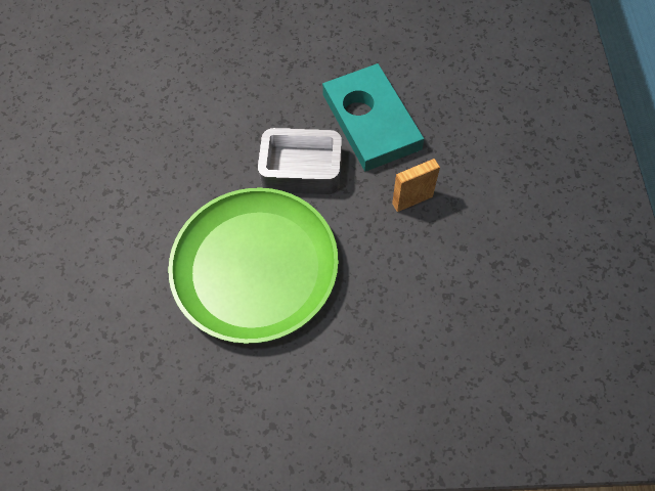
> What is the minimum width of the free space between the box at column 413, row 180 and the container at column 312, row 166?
60 millimetres.
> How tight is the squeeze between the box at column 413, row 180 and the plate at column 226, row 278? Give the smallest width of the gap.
75 millimetres.
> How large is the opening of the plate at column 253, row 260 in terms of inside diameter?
159 millimetres.
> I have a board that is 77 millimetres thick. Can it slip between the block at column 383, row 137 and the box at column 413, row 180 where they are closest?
No.
